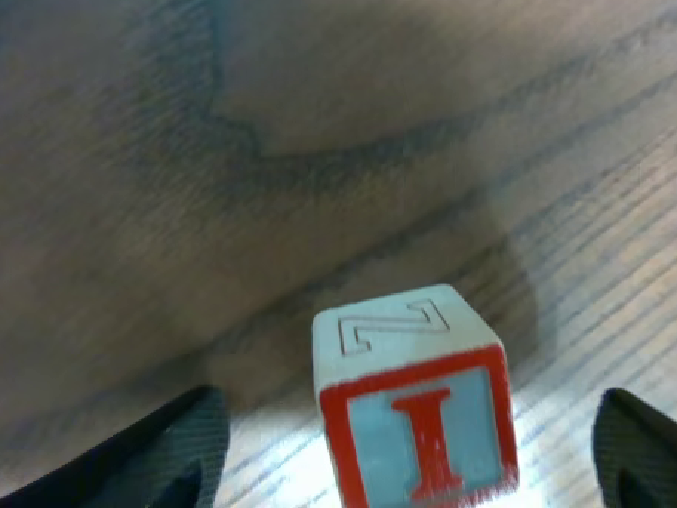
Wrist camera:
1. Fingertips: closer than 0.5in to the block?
no
